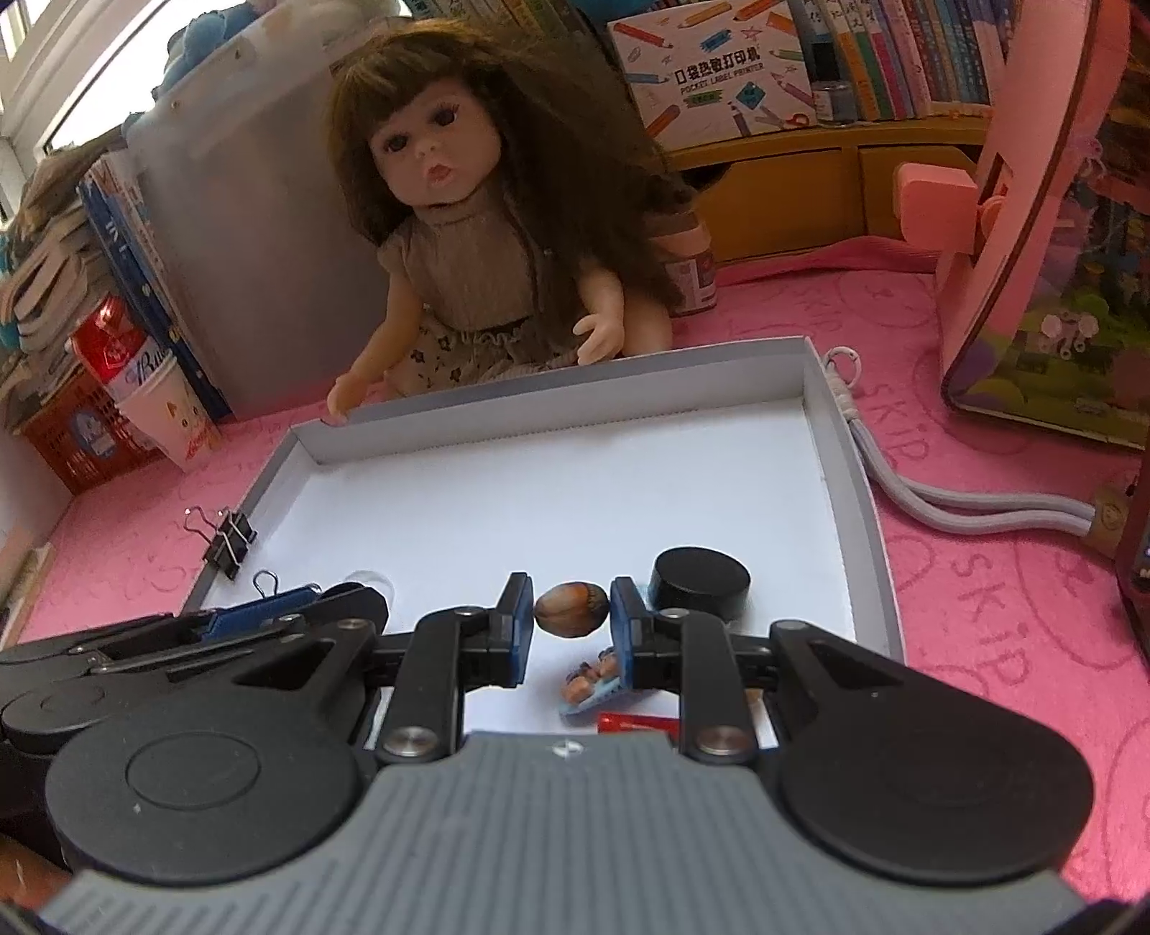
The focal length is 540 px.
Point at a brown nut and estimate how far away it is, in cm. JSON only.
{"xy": [573, 608], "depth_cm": 14.0}
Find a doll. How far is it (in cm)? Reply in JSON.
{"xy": [509, 186], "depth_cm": 25.5}
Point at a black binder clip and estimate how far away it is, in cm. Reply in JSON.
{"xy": [229, 540], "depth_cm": 24.8}
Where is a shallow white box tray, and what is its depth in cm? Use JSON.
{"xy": [581, 472], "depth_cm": 24.8}
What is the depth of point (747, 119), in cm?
28.1
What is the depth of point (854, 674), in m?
0.07
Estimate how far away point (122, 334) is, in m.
0.33
